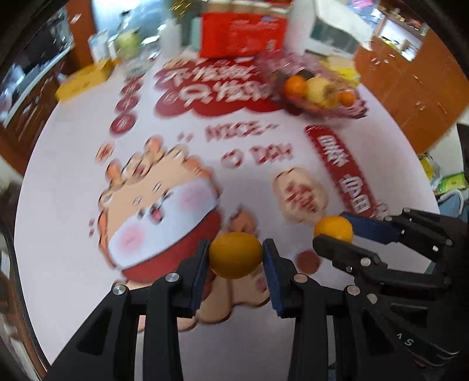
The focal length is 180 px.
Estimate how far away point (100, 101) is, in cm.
28.5
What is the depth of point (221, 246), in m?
0.105
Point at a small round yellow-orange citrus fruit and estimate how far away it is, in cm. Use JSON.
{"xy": [236, 254], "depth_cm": 10.2}
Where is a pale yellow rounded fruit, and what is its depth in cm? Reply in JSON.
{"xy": [318, 89], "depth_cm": 24.1}
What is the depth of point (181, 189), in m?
0.222
